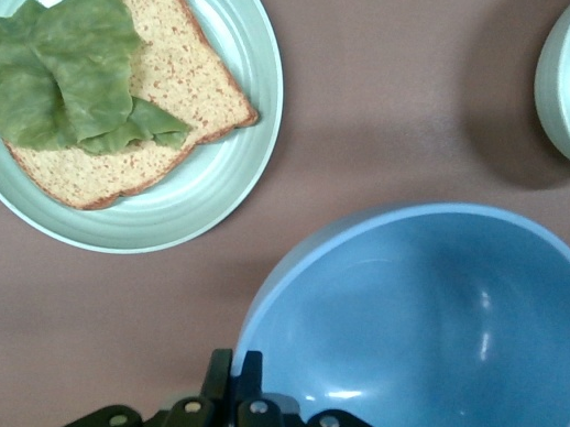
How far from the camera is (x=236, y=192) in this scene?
26.9 cm

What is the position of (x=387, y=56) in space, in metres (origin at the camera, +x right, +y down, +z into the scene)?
(0.067, -0.102, 0.286)

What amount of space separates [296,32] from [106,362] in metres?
0.27

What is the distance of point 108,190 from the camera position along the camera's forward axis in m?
0.26

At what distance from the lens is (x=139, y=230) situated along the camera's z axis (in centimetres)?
27.8

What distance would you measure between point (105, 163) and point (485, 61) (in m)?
0.26

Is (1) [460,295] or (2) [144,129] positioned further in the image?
(2) [144,129]

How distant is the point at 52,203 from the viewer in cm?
27.1

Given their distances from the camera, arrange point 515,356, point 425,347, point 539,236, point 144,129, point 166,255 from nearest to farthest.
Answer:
1. point 539,236
2. point 515,356
3. point 425,347
4. point 144,129
5. point 166,255

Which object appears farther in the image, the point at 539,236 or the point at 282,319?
the point at 282,319

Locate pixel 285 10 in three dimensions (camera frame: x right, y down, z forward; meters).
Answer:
(0.000, -0.129, 0.276)

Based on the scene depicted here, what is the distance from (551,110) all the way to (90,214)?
0.29 m

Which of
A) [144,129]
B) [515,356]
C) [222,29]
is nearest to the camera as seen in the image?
[515,356]

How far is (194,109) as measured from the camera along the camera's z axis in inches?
10.16

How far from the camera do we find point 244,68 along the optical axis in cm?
27.2

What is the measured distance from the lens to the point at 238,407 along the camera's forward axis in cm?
11.7

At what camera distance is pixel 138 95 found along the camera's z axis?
255 mm

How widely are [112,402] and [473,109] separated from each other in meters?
0.34

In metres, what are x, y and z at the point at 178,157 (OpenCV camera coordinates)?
(-0.066, -0.034, 0.264)

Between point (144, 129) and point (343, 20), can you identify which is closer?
point (144, 129)

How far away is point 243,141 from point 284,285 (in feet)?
0.55

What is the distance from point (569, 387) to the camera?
0.15m

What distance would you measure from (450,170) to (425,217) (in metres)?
0.16
